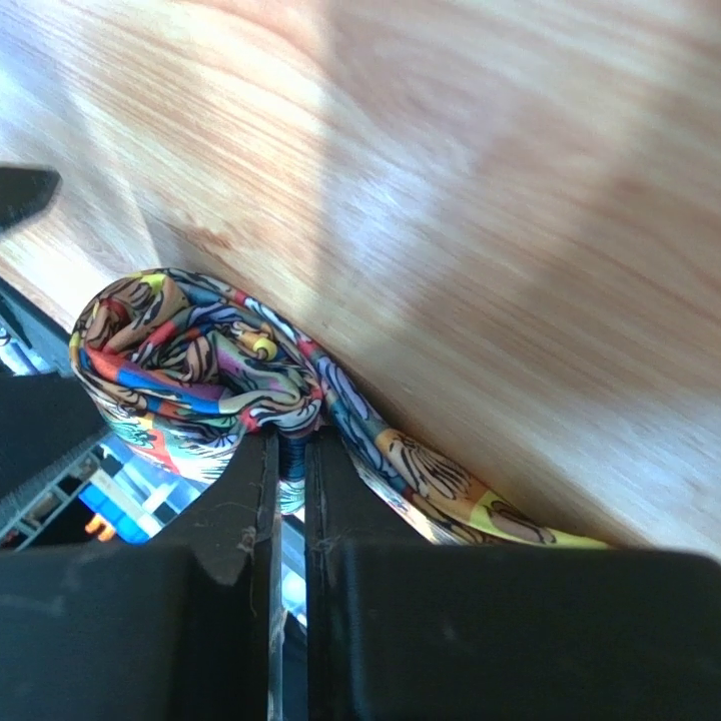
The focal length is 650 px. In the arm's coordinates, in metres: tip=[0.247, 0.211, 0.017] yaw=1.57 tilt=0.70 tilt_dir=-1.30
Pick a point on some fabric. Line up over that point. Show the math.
Fabric: at (200, 369)
Spot straight below the gripper: (329, 397)
Gap right in the image: about -0.020 m
Gap up in the image: about 0.019 m
Image right, in the arm's axes = (cos(yaw), sin(yaw)) = (cos(1.57), sin(1.57)) = (0.001, 1.000)
Image up, in the arm's axes = (-sin(yaw), cos(yaw)) = (-1.000, 0.001)
Move = gap right * image right + gap up * image up = -0.020 * (0.001, 1.000) + 0.019 * (-1.000, 0.001) = (-0.019, -0.020) m
New position = tip + move = (0.247, 0.211) + (-0.019, -0.020) = (0.228, 0.191) m
Length of the move = sqrt((-0.019)^2 + (-0.020)^2) = 0.028 m
Lined up before moving (within 0.02 m)? 0.028 >= 0.02, so no
